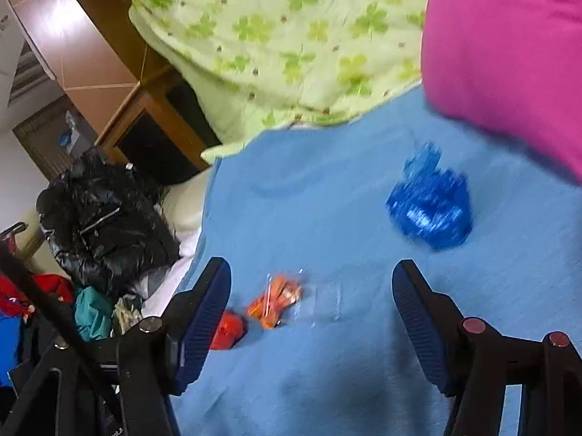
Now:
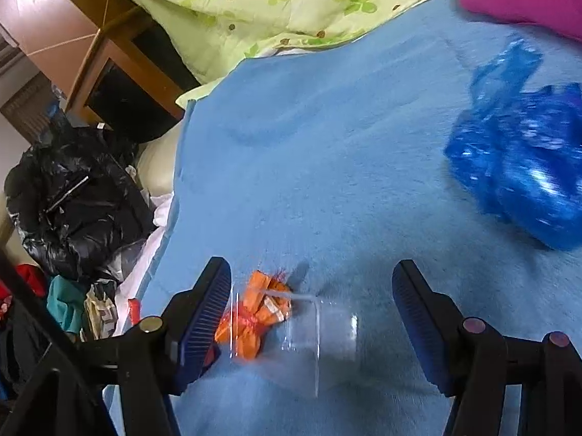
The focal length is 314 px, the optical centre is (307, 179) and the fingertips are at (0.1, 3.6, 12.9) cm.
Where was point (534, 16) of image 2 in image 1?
[465, 115]
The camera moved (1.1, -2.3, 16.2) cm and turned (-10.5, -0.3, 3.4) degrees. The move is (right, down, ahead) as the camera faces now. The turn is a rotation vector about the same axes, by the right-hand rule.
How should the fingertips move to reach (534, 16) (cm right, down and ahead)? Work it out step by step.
Match in image 1: (465, 115)
Lens distortion: too large to triangulate
Depth ~ 18.7 cm
Right of the camera ~ 19.3 cm
Down from the camera ~ -13.9 cm
Offset = (right, down, depth) - fingertips = (19.3, -13.9, 18.7) - (0.1, 3.6, 12.9) = (19.2, -17.5, 5.8) cm
Between the fingers? no
